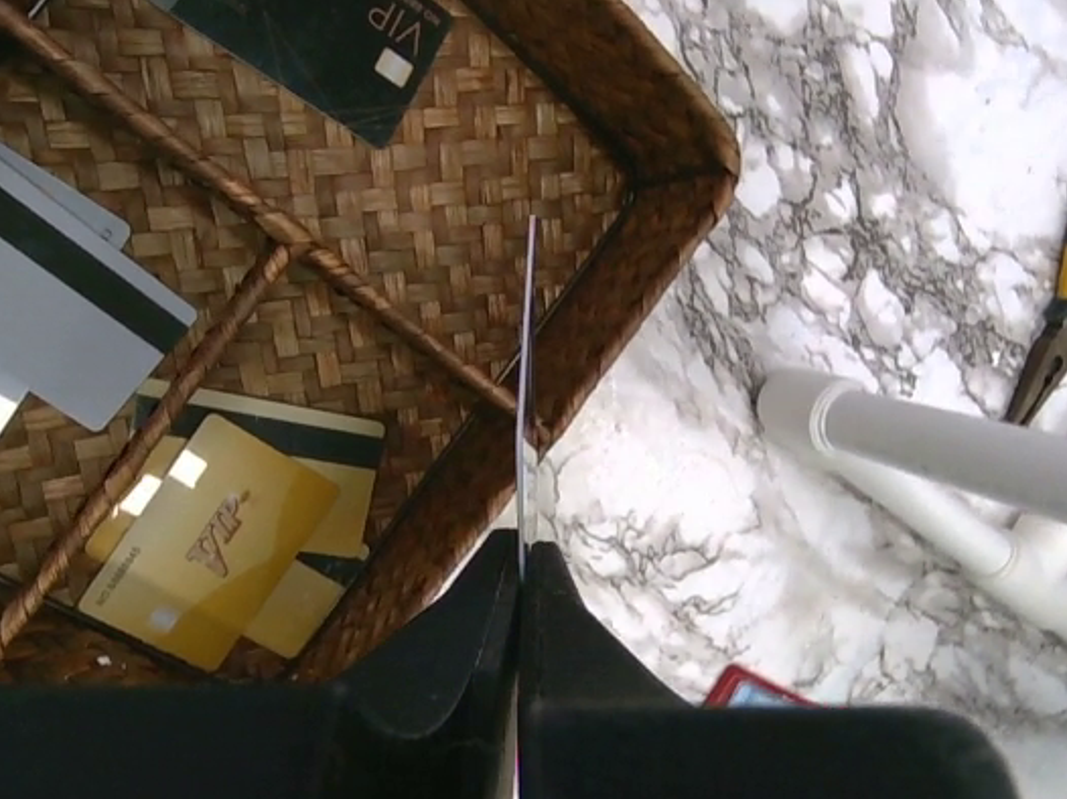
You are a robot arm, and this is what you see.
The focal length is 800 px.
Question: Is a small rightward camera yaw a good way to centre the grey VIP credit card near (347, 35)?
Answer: no

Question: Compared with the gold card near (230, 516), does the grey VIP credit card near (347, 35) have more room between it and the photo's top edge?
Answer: no

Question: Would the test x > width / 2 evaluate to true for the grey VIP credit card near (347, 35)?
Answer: no

